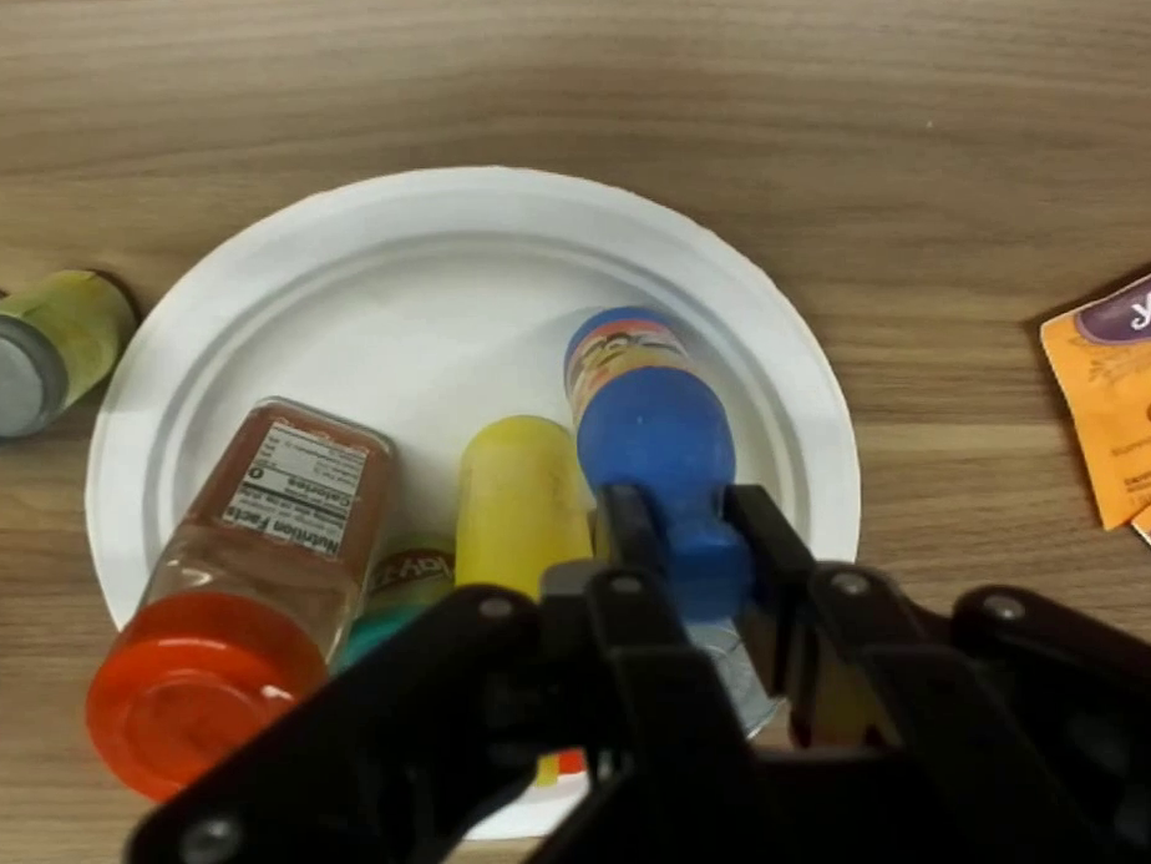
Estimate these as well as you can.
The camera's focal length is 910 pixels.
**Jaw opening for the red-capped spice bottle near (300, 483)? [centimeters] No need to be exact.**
4 cm

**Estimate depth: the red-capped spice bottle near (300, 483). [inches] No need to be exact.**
The red-capped spice bottle near (300, 483) sits about 9 in away.

